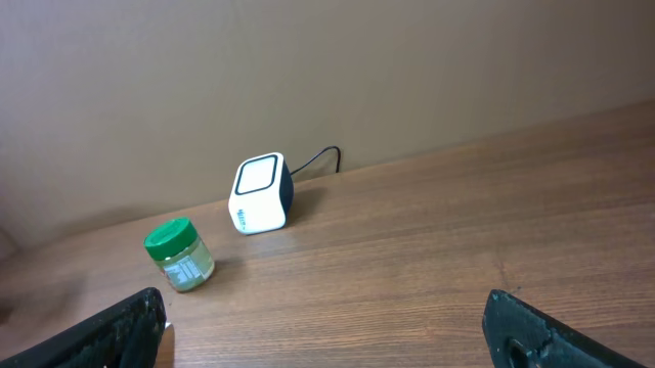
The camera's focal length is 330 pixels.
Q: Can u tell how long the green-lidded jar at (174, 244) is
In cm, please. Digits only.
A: 9.8
